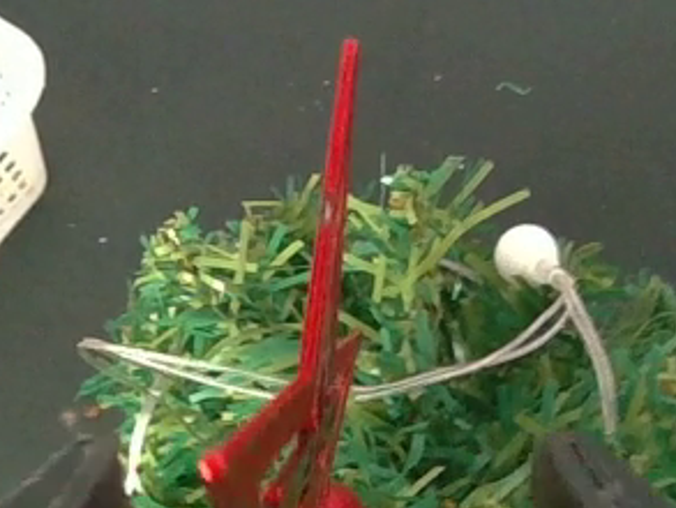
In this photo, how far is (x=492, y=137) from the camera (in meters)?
0.492

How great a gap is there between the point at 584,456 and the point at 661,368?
0.110m

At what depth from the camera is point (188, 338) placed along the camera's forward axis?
0.196m

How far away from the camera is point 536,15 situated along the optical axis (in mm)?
520

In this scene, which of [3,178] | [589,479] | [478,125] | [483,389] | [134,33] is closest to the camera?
[589,479]

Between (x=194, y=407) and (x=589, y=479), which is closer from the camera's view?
(x=589, y=479)

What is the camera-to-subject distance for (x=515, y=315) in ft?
0.690

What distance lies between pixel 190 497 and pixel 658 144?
1.150ft

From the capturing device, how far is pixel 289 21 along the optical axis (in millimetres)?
546

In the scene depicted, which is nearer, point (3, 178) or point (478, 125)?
point (3, 178)

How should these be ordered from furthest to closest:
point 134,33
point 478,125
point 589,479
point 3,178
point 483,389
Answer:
point 134,33 > point 478,125 > point 3,178 > point 483,389 > point 589,479

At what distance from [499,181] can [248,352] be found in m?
0.312

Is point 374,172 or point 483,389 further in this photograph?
point 374,172

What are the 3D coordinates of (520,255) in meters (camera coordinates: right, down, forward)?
(0.044, 0.000, 0.221)

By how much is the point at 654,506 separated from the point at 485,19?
1.570 ft

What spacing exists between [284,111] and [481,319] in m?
0.337

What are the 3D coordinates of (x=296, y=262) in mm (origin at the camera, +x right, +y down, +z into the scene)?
(-9, 1, 201)

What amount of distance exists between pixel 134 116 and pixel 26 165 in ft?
0.262

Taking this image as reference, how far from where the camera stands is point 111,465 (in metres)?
0.087

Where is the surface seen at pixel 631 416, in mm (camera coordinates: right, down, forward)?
(57, 31, 181)

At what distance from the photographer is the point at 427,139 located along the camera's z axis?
49.9cm

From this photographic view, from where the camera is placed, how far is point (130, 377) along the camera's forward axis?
215 mm

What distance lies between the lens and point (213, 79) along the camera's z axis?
1.765 feet
